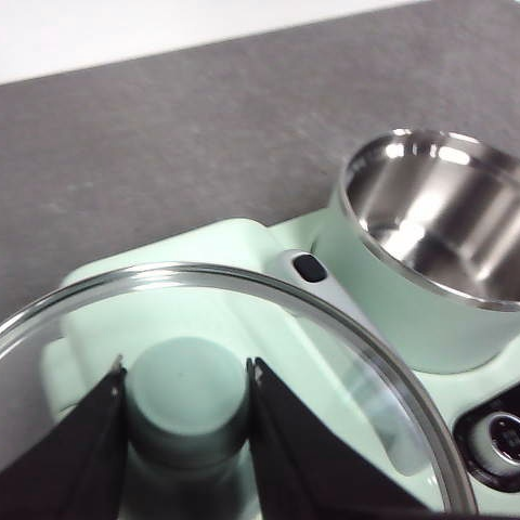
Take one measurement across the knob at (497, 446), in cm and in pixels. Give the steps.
Actual size ≈ 3.8 cm
Endpoints: (497, 412), (497, 476)
Size in the image = 476 - 412 = 64 px
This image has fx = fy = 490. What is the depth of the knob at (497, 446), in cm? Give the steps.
Distance = focal length · actual size / size in the image = 490 · 3.8 / 64 = 29.1 cm
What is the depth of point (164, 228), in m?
0.485
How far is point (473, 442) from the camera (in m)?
0.308
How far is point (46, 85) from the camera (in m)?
0.627
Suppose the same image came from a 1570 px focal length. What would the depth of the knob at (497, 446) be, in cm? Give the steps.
Distance = focal length · actual size / size in the image = 1570 · 3.8 / 64 = 93.2 cm
